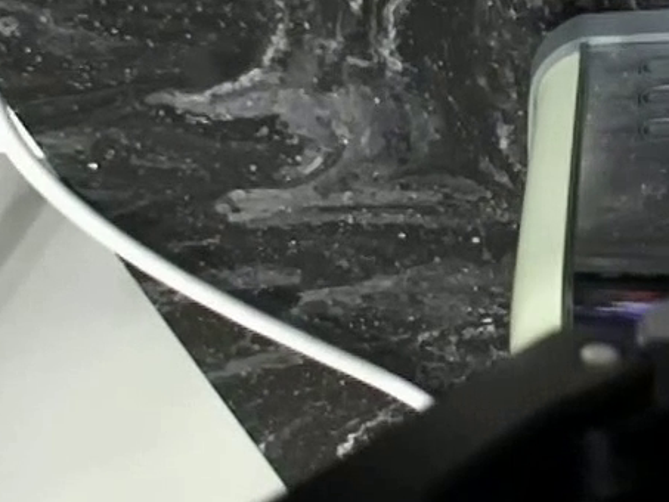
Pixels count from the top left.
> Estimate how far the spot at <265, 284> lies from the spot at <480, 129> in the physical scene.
4.6in
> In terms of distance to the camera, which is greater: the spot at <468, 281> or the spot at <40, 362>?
the spot at <40, 362>
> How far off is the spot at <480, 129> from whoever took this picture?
15.1in
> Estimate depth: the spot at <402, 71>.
14.8in
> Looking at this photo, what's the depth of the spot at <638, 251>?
10.2in
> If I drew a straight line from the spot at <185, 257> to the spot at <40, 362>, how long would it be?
19.7in
